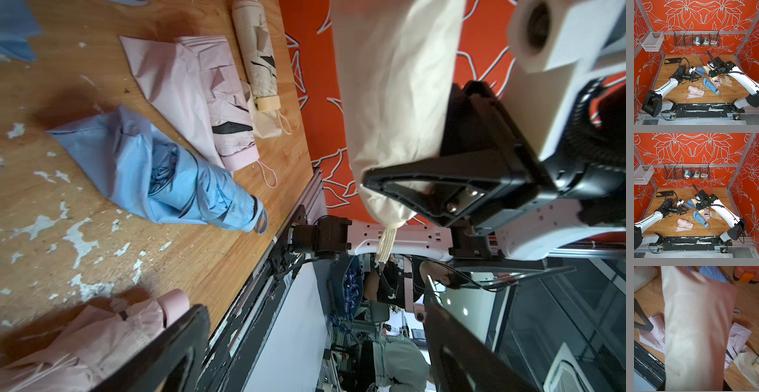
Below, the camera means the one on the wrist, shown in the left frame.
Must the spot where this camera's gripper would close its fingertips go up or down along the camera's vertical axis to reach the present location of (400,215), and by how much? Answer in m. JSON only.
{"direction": "up", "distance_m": 0.030}

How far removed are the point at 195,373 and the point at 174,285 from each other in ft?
0.660

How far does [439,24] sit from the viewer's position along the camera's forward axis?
0.098 metres

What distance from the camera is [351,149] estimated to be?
5.79 inches

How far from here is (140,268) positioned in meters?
0.215

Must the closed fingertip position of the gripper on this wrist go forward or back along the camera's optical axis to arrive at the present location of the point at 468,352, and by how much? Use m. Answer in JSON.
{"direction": "back", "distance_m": 0.027}

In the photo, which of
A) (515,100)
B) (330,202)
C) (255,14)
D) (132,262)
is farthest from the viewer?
(330,202)

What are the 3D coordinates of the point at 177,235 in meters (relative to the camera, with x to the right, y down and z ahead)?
(-0.161, 0.049, 0.254)

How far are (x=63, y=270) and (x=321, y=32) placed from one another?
0.677 m

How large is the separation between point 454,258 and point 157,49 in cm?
52.7

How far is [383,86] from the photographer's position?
0.112 metres

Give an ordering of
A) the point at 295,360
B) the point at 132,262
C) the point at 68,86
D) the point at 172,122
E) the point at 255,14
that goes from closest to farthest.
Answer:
the point at 68,86
the point at 132,262
the point at 172,122
the point at 255,14
the point at 295,360

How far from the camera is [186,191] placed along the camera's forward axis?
0.217m

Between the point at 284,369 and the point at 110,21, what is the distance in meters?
0.598

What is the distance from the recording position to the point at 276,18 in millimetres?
515

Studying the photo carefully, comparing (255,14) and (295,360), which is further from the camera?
(295,360)

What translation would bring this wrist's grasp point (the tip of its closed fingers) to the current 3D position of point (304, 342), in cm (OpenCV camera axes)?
(-3.5, 33.7, 50.0)

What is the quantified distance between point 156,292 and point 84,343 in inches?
3.33

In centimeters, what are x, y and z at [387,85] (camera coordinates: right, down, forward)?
(3.6, -4.9, 11.1)

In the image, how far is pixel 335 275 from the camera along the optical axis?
2.724 ft

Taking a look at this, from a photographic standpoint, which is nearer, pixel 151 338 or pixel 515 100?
pixel 515 100

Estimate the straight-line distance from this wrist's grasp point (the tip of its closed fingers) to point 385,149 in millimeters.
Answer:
95

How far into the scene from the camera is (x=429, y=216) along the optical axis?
179 millimetres

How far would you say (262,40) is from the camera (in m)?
0.363

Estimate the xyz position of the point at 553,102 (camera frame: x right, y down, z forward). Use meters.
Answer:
(0.124, -0.042, 0.114)

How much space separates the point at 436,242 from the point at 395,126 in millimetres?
375
